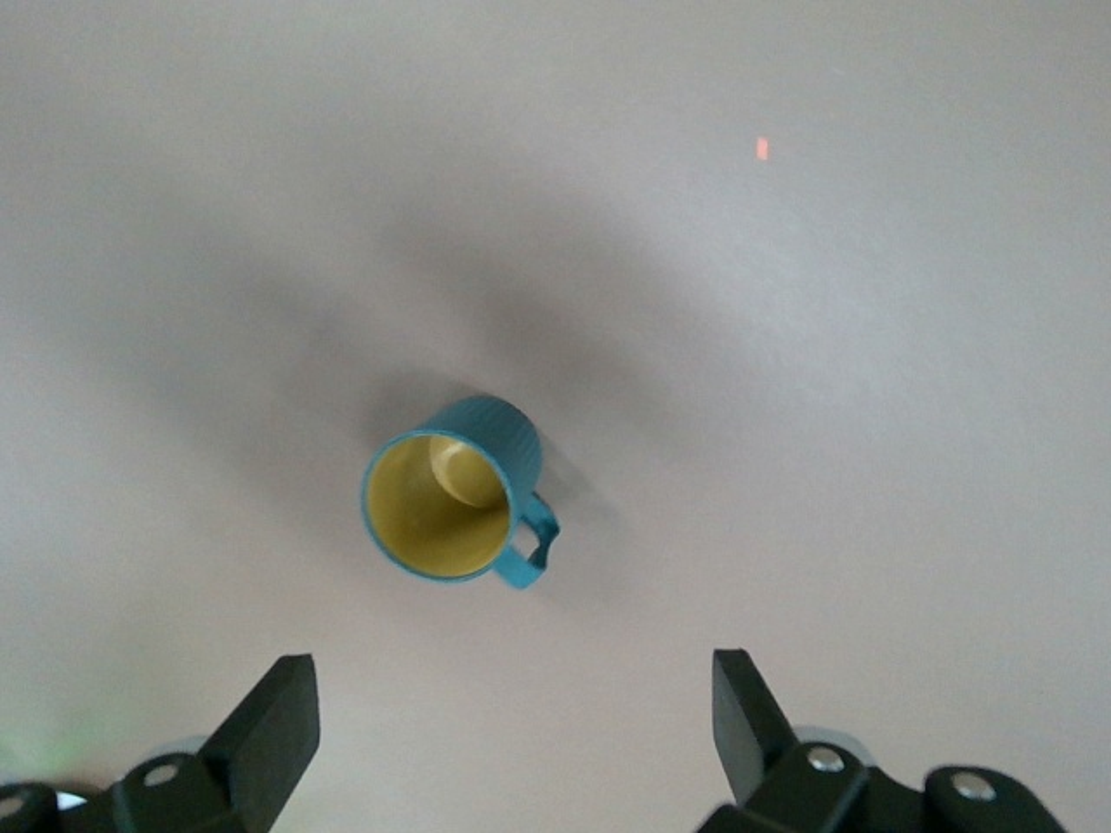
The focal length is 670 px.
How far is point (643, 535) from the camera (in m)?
0.421
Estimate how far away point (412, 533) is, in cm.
37.3
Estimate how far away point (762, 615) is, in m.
0.420
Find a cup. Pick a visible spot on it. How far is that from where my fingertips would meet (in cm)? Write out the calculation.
Where the fingertips would meet: pixel (515, 663), depth ≈ 16.4 cm
Cup: pixel (448, 485), depth ≈ 42.7 cm
Forward = object depth - fingertip depth = 42.7 - 16.4 = 26.3 cm
Right of the fingertips ≈ -6.0 cm
Down from the fingertips ≈ -1.8 cm
Straight-line distance = √(forward² + right² + down²) = √(26.3² + (-6.0)² + (-1.8)²) = 27.0 cm
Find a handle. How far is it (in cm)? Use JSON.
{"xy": [518, 571], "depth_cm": 35.2}
